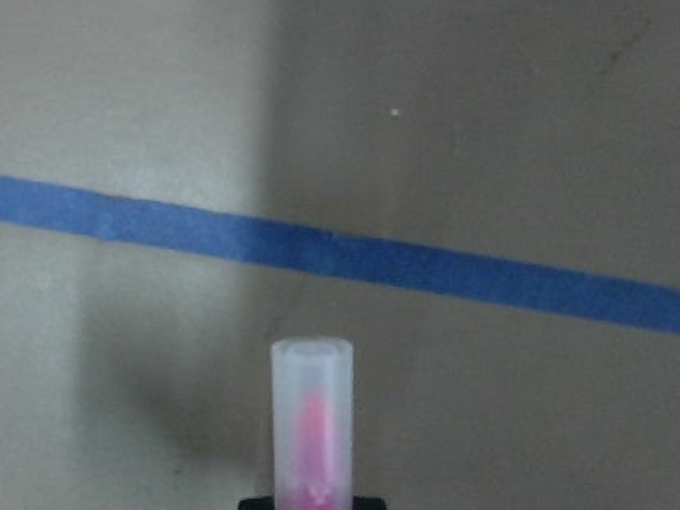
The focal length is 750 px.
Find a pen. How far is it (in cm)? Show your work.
Location: (311, 370)
Endpoints: (275, 499), (351, 499)
Size in pixels = 351 - 275 = 76 px
Physical size ≈ 1.6 cm
Depth = focal length · physical size / size in pixels = 750 · 1.6 / 76 = 15.8 cm
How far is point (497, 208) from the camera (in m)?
0.174
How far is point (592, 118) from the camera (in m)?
0.170
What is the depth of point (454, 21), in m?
0.167
